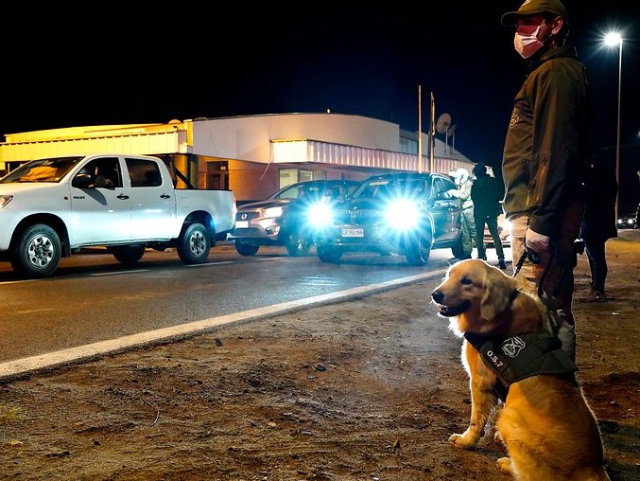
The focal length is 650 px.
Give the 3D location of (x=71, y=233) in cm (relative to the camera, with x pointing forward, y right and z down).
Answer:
(1077, -413, -12)

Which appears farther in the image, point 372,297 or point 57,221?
point 57,221

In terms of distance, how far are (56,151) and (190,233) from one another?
2339 centimetres

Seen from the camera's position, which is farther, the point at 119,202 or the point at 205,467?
the point at 119,202

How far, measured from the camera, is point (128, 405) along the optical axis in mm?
3850

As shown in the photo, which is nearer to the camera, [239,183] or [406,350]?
[406,350]

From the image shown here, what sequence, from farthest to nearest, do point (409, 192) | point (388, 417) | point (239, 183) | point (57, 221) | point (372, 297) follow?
point (239, 183) > point (409, 192) > point (57, 221) > point (372, 297) > point (388, 417)

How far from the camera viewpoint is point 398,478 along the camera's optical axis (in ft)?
9.54

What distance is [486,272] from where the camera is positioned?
9.65 feet

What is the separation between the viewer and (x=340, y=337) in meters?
5.92

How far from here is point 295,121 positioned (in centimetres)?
3840

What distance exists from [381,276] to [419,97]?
83.0 feet

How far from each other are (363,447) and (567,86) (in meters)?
2.04

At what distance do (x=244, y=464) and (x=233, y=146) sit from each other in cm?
3133

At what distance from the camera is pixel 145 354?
5.14 meters

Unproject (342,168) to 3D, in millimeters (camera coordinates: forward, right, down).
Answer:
(41104, 1431, -4567)

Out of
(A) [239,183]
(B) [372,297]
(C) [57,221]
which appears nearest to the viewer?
(B) [372,297]

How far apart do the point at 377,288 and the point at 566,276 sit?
6.03 metres

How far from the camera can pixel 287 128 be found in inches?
1472

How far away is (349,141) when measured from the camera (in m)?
43.0

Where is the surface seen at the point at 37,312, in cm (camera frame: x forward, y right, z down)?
(707, -308, 79)

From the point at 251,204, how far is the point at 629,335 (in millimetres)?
11881

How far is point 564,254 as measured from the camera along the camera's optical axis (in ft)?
10.7
